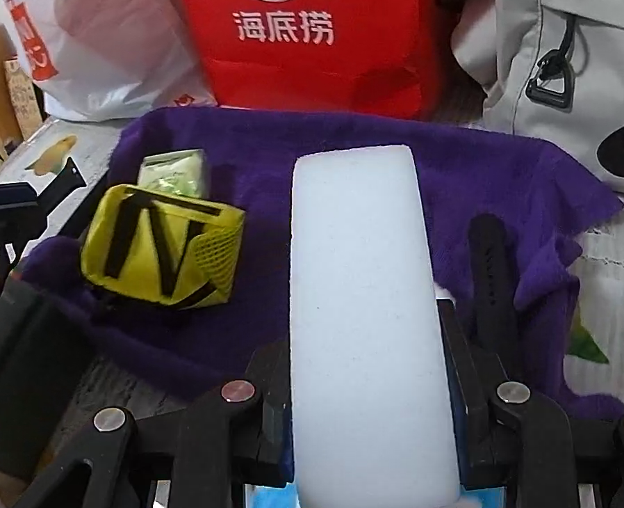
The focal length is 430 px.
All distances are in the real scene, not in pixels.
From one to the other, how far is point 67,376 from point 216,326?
10.7cm

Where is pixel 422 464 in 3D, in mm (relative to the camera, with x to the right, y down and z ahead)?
(19, 40, 73)

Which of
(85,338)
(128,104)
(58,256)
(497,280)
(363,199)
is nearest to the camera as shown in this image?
(363,199)

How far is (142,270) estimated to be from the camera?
25.8 centimetres

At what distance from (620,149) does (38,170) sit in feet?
1.812

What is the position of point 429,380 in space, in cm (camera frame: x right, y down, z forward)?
(2.3, 2.6, 8.1)

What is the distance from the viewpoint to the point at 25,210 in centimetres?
17.6

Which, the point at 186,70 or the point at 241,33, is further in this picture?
the point at 186,70

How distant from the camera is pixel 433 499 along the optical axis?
6.9cm

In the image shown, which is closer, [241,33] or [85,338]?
[85,338]

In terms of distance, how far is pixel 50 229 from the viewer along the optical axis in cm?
34.2

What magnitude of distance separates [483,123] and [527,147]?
6.1 centimetres

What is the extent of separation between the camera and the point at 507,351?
0.609ft

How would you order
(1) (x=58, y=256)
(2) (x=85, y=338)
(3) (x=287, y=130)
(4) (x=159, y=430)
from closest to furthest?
(4) (x=159, y=430) < (2) (x=85, y=338) < (1) (x=58, y=256) < (3) (x=287, y=130)

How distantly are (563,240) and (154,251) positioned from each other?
0.240 meters

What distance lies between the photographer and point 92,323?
22.4 centimetres

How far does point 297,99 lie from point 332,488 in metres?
0.334

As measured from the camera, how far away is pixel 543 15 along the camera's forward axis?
0.218 metres

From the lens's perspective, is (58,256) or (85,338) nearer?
(85,338)

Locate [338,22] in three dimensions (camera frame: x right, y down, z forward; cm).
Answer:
(1.5, -16.7, 27.9)

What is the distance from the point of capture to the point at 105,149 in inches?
15.85

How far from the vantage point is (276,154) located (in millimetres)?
329

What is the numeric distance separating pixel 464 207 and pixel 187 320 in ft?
0.632
